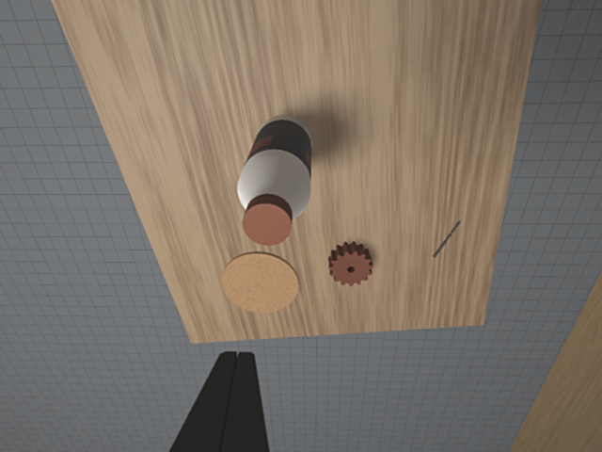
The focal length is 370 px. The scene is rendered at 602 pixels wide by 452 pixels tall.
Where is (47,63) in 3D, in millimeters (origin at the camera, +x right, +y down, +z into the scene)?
(-219, -140, 323)

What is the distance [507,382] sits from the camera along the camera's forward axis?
0.53m

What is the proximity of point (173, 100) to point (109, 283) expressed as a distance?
24.9 cm

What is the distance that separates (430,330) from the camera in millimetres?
478

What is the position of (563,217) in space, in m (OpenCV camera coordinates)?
(0.272, -0.009, 0.386)

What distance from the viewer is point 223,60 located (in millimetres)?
317

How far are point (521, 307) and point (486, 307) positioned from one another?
4.1 centimetres

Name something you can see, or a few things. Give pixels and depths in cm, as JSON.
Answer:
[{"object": "bottle", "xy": [276, 180], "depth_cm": 24.0}, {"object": "gear", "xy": [350, 264], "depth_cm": 40.1}, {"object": "coaster", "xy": [260, 282], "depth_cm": 43.9}]

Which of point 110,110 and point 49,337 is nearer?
point 110,110

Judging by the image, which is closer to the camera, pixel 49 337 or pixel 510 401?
pixel 49 337

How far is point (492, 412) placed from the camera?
0.57m

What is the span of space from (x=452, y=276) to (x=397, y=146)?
6.94 inches

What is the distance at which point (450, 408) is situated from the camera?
1.850 feet

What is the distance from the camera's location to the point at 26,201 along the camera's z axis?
39.7 centimetres

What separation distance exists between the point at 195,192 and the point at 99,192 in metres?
0.10

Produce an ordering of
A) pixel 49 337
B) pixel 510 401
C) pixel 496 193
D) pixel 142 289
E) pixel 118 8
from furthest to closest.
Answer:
pixel 510 401, pixel 49 337, pixel 142 289, pixel 496 193, pixel 118 8

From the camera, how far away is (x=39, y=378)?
1.829ft

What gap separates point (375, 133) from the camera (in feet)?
1.13
